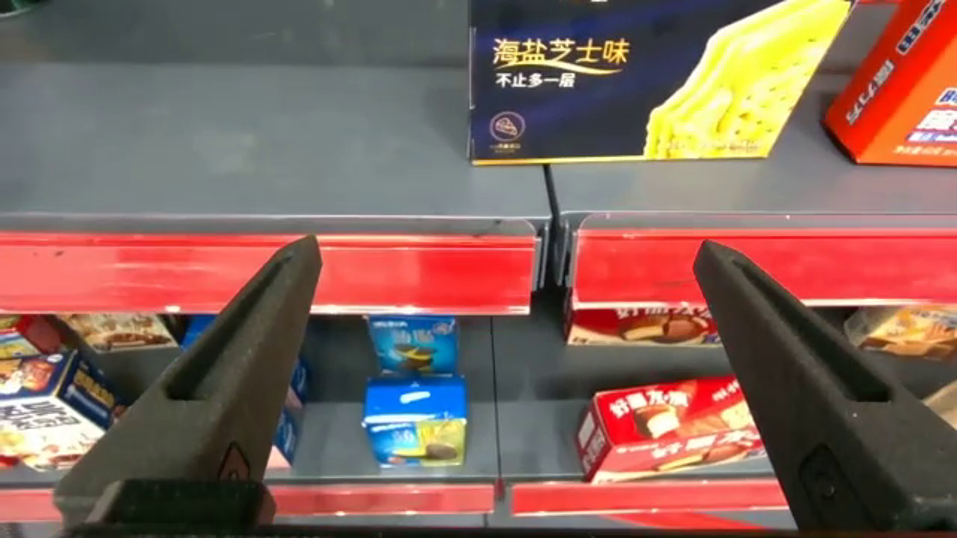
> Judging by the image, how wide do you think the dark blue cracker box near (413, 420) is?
3.7 inches
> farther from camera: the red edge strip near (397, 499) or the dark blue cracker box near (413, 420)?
the red edge strip
